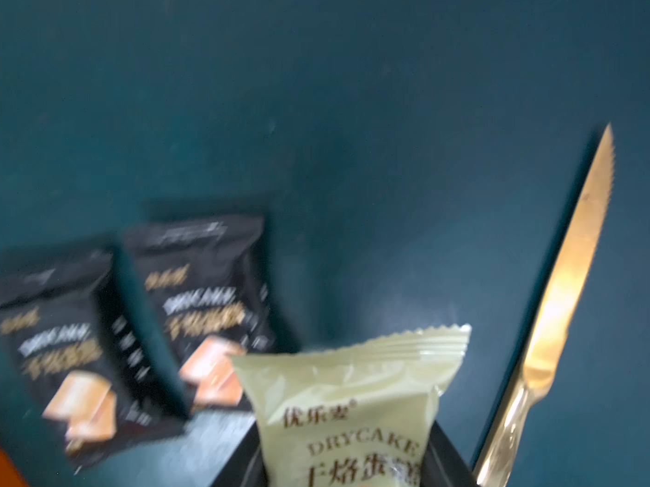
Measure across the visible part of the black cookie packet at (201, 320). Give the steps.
Actual size ≈ 7.5 cm
Opposite edges: (192, 219), (209, 406)
Apparent size = √((209 − 192)² + (406 − 219)²) = 188 px
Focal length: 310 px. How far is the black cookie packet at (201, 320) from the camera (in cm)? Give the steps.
Depth = focal length × actual size / apparent size = 310 × 7.5 / 188 = 12.4 cm
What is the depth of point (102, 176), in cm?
12.9
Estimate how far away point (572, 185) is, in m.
0.143
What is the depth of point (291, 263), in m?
0.141
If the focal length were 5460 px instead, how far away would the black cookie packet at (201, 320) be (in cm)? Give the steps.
Depth = focal length × actual size / apparent size = 5460 × 7.5 / 188 = 217.8 cm
